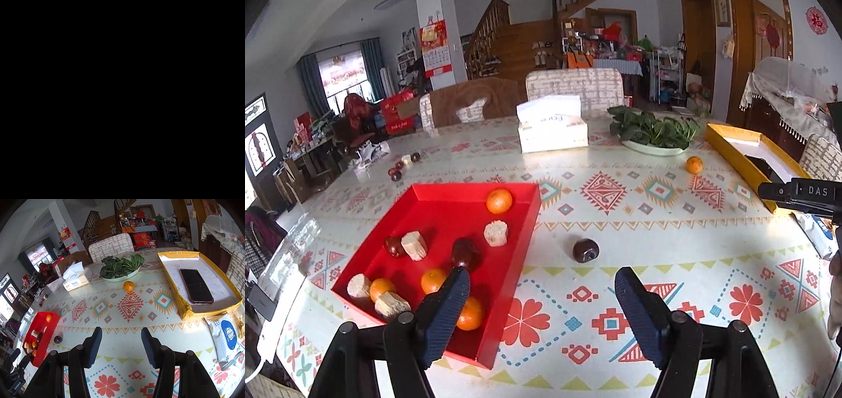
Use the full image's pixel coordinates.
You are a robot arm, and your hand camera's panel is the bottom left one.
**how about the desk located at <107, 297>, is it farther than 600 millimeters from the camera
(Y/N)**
N.

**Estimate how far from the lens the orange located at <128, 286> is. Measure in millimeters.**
271 millimeters.

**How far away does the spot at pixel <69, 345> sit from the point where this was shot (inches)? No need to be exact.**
9 inches.

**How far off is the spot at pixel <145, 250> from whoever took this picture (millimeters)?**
508 millimeters.

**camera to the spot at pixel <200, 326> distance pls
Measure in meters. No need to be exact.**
0.15 meters.

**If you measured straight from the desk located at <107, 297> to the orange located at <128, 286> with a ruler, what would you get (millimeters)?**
83 millimeters.

